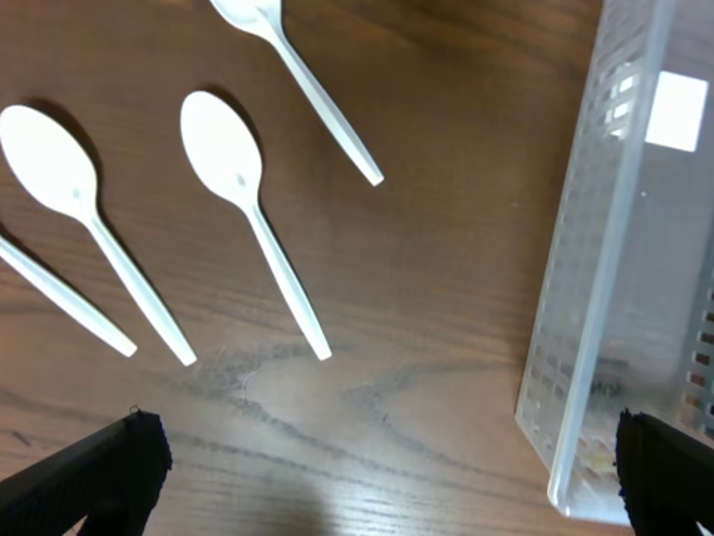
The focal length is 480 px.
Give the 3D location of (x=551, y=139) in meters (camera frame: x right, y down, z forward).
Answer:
(0.120, -0.080, 0.291)

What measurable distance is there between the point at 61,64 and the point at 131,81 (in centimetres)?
3.9

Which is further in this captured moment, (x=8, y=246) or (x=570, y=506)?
(x=8, y=246)

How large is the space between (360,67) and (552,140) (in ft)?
0.410

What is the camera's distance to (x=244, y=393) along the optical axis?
0.975 feet

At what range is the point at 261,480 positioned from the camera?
0.990ft

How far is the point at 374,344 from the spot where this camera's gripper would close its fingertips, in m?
0.203

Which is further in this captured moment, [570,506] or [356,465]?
[356,465]

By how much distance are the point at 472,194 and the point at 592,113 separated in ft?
0.268

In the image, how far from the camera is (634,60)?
21.9 centimetres

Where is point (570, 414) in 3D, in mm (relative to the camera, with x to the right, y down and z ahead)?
(98, 68, 216)

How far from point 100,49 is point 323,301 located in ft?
0.625

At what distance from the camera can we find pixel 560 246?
281mm

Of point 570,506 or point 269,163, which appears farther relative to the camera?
point 269,163

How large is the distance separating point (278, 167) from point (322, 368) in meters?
0.123

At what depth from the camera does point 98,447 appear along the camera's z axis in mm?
79

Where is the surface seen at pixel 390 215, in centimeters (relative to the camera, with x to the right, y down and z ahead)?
(2.1, -3.2, 29.2)

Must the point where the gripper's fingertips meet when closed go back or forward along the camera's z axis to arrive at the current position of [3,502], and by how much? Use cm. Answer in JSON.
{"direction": "back", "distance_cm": 3.2}

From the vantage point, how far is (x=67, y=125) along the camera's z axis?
0.924 feet

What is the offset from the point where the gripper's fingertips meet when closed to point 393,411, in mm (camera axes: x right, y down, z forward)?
(18, 56, 206)

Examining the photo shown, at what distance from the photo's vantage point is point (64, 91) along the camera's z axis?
0.280 meters

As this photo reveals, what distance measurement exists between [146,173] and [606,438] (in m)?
0.329

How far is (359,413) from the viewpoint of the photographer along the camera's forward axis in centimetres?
30.0

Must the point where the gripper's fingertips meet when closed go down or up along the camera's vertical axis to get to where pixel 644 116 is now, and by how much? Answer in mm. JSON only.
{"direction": "up", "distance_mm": 101}

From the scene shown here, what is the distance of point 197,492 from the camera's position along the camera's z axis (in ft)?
0.987
